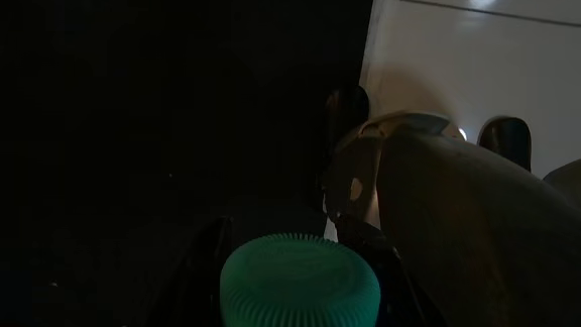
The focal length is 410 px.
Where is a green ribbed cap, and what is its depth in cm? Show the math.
Position in the image: (300, 296)
Opposite edges: (222, 316), (376, 316)
Size in pixels = 376 - 222 = 154 px
True size ~ 2.6 cm
Depth = focal length * true size / size in pixels = 410 * 2.6 / 154 = 6.9 cm
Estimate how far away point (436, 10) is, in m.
0.598
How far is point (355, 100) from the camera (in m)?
0.609
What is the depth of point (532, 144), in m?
0.632
